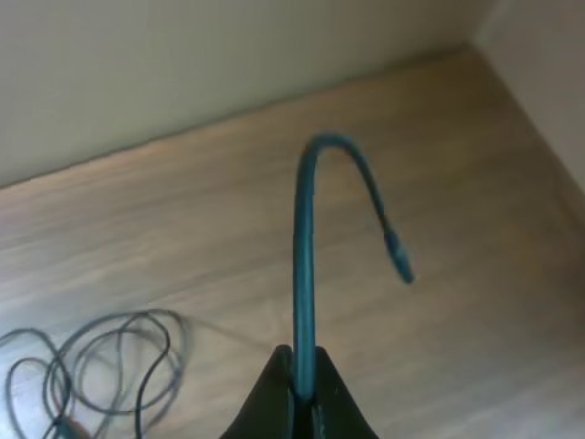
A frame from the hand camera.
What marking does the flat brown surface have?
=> faint wood-like grain
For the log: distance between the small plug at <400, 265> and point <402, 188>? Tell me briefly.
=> Somewhere around 4.8 in.
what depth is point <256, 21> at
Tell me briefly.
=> Roughly 19.6 in.
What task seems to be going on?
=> The gripper seems to be handling a cable.
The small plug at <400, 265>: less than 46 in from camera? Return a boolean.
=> True
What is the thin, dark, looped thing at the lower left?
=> a loosely coiled cable
